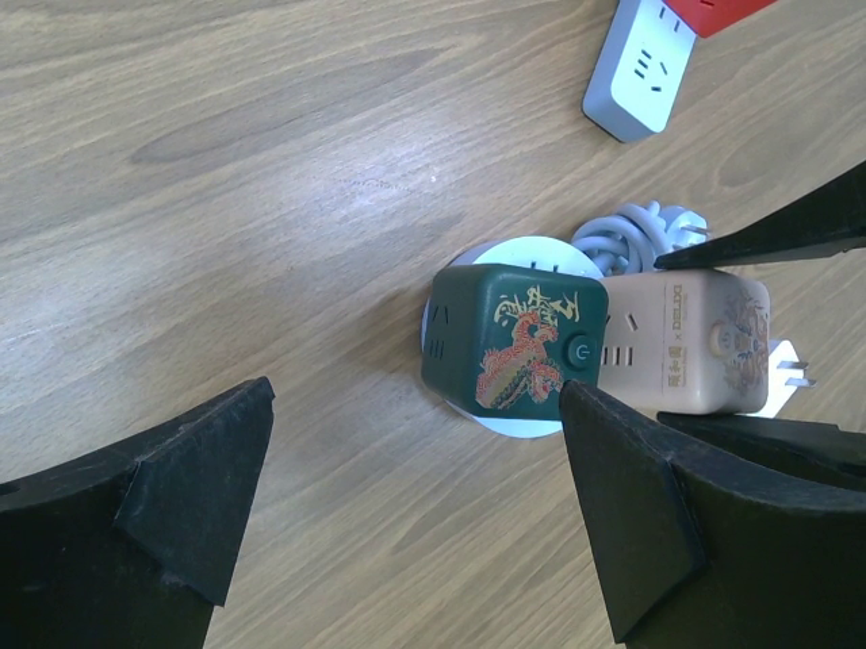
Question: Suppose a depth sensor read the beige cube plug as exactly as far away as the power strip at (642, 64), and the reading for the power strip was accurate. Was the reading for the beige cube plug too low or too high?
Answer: too high

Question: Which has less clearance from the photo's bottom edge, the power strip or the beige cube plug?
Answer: the beige cube plug

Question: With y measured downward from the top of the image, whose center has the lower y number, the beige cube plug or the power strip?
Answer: the power strip

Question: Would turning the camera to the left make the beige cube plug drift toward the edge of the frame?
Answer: yes

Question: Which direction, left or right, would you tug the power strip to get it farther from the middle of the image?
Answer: right

